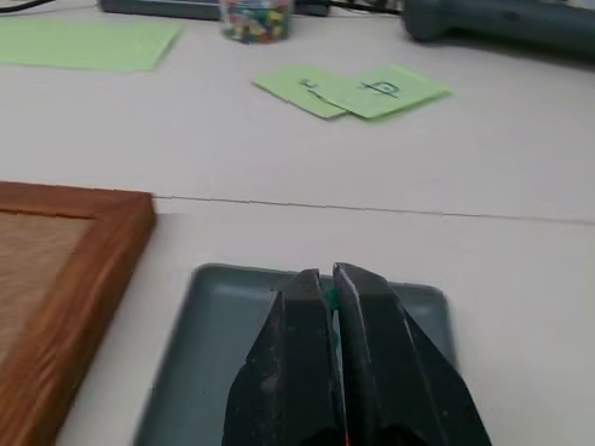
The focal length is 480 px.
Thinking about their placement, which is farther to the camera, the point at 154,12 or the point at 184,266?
the point at 154,12

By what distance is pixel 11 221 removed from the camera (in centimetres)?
19.2

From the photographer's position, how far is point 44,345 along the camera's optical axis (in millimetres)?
144

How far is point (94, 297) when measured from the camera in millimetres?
160

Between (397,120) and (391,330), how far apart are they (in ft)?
0.83

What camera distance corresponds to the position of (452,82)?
1.165 ft

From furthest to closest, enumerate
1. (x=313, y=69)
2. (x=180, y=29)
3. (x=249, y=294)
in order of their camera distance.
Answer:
(x=180, y=29)
(x=313, y=69)
(x=249, y=294)

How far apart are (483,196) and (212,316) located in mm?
156

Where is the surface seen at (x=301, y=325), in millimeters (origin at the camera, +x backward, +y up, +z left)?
(-72, -16, -1)

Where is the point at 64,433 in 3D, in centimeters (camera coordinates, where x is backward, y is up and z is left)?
(-13.6, -6.3, 6.9)

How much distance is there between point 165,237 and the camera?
20.3cm

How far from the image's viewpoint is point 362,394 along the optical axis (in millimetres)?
65

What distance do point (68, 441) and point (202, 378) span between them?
0.138ft

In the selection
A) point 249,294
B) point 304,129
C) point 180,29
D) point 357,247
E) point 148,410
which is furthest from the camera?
point 180,29

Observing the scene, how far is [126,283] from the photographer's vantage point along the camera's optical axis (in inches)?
7.08

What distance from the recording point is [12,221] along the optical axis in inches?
7.54

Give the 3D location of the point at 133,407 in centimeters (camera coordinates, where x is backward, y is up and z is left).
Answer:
(-14.2, -5.7, 5.0)

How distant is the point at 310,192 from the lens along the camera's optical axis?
9.42 inches

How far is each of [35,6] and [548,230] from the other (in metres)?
0.47

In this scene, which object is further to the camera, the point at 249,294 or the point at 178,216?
the point at 178,216

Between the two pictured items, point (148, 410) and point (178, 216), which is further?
point (178, 216)

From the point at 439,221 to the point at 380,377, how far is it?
0.17 metres
